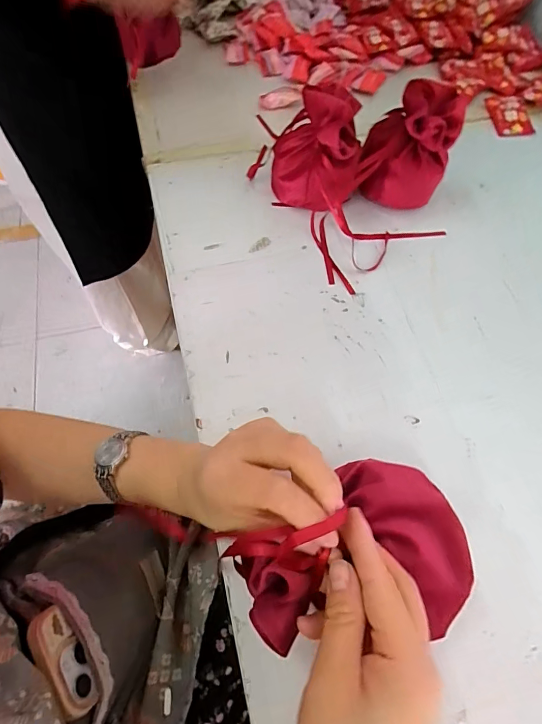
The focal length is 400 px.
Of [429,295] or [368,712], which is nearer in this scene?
[368,712]

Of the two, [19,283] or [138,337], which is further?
[19,283]

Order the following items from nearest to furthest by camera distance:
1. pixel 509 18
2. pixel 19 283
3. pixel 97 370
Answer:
pixel 509 18
pixel 97 370
pixel 19 283

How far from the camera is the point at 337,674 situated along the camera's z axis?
6.92 inches

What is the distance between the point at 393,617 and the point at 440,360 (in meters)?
0.25

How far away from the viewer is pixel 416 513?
23.4 cm

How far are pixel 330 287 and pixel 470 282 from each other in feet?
0.50

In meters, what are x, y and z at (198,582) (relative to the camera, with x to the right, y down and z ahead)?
(-0.067, 0.205, 0.372)

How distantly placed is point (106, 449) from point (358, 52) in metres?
0.71

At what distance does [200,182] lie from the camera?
1.667ft

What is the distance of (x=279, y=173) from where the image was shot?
0.44 meters

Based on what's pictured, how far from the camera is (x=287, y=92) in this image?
1.909 feet

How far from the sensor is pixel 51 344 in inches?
50.09

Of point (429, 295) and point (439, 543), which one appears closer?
point (439, 543)

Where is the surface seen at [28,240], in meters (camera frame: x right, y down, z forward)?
(-0.923, -0.464, 1.525)

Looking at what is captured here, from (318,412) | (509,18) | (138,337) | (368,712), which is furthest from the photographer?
(138,337)

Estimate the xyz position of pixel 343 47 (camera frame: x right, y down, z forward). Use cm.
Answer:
(11.5, -50.0, 63.8)

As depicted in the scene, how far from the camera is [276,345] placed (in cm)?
38.2

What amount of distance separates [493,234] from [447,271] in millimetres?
90

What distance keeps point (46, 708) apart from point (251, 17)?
942mm

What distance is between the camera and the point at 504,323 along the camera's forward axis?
40.3cm

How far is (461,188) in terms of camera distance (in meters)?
0.51

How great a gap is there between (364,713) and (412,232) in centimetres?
43.8
